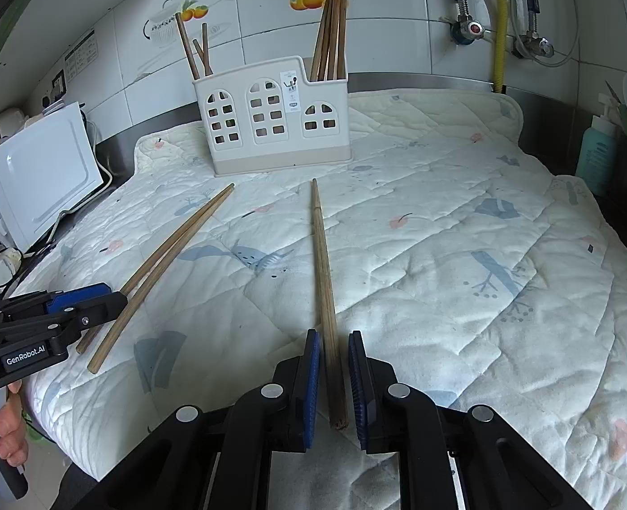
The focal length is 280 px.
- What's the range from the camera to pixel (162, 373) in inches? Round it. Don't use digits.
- Five inches.
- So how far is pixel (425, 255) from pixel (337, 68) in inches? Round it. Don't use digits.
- Nine inches.
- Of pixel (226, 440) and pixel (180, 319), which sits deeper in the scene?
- Pixel (180, 319).
